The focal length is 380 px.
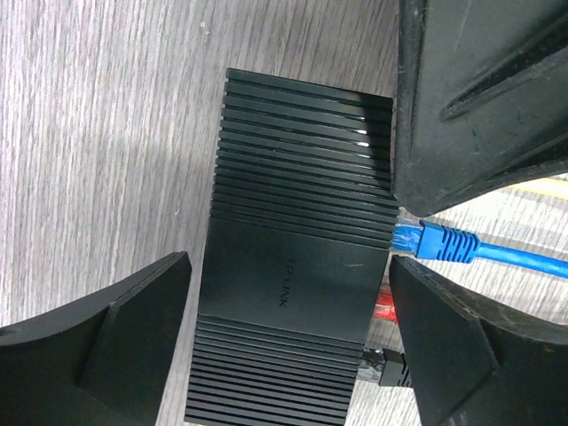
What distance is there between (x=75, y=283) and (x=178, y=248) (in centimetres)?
5.2

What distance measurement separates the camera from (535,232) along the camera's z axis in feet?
0.509

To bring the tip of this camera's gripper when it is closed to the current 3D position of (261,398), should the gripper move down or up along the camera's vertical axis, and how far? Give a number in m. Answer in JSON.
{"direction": "down", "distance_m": 0.055}

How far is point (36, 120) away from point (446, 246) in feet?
0.554

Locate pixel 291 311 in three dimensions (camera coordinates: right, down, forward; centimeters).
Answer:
(0.3, 3.7, 14.2)

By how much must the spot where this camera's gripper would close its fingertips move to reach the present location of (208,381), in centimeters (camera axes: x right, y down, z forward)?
(-3.1, 4.8, 0.2)

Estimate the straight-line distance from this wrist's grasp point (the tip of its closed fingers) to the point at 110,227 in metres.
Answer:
0.079

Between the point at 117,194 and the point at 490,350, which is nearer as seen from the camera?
the point at 490,350

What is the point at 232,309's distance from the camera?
14.3 cm

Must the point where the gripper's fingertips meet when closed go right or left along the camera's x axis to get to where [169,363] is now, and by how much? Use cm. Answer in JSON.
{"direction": "left", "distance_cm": 3.9}

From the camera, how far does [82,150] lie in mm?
159

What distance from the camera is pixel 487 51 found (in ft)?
0.247

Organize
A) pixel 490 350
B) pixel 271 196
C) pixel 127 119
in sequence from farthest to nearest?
pixel 127 119 → pixel 271 196 → pixel 490 350

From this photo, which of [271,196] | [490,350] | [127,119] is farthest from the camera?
[127,119]

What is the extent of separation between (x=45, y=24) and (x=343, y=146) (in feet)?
0.402

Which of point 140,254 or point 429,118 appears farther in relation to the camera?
point 140,254

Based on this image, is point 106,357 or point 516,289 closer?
point 106,357

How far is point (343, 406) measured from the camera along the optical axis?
0.495 feet

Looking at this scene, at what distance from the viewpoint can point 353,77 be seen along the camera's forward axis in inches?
5.68

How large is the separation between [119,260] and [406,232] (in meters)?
0.123

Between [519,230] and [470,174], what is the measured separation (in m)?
0.079

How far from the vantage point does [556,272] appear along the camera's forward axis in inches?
5.54

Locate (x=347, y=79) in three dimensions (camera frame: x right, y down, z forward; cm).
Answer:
(2.4, -5.1, 14.5)

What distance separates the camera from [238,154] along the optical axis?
12.7 centimetres

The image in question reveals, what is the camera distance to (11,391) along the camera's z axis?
0.059 metres

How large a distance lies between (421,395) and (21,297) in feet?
0.576

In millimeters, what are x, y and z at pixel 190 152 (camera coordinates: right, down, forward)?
(-38, -24, 156)
